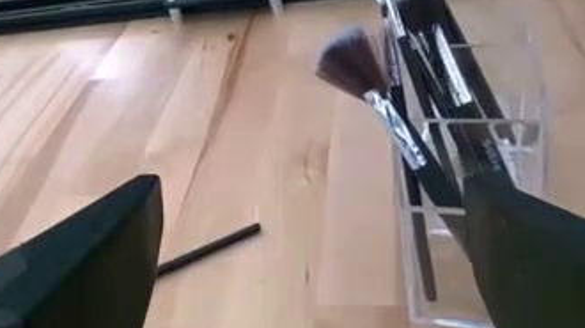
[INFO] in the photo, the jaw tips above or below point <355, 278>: Above.
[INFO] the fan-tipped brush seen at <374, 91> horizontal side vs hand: Right.
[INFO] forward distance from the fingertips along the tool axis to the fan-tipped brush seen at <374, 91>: 14.6 centimetres.
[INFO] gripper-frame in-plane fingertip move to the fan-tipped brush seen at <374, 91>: Right by 3.9 centimetres, down by 2.6 centimetres.
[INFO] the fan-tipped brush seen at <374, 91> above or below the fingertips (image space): Above.
